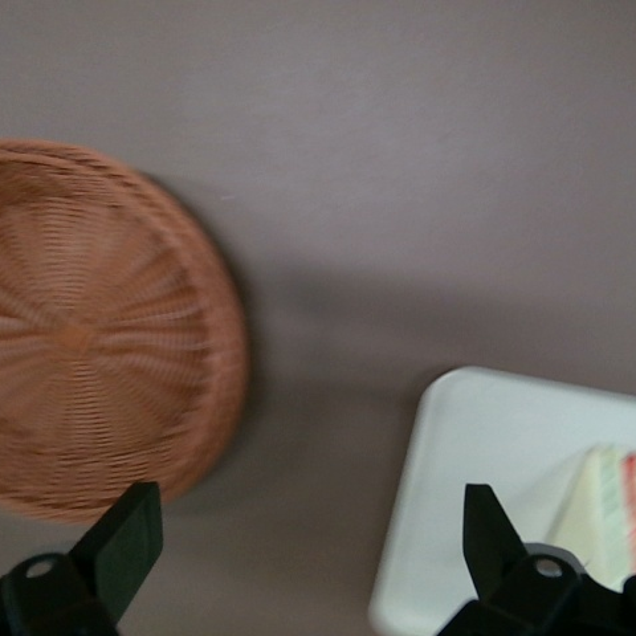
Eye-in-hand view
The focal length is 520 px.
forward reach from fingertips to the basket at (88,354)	25.8 centimeters
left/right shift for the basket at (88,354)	left: 20.5 centimeters
